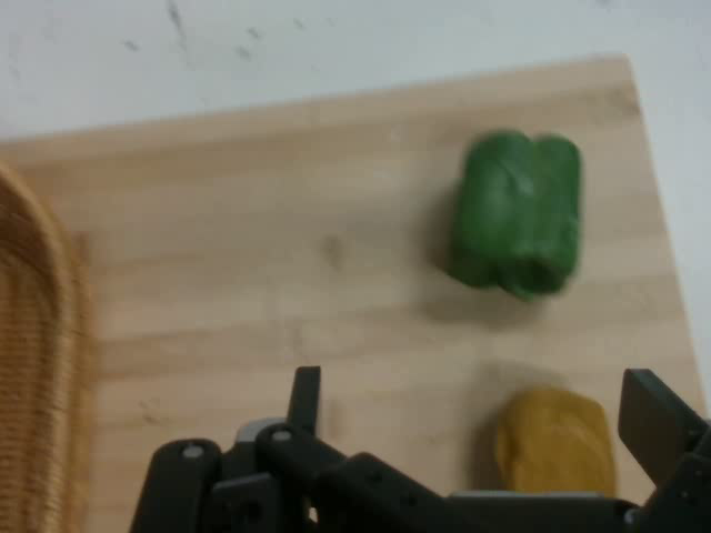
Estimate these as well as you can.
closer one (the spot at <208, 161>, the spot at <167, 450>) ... the spot at <167, 450>
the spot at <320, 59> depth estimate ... 0.435 metres
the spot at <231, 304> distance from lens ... 0.391 metres
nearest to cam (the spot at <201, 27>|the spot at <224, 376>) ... the spot at <224, 376>
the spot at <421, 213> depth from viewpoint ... 0.395 metres
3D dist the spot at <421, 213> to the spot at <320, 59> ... 0.126 metres
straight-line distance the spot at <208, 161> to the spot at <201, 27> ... 0.102 metres
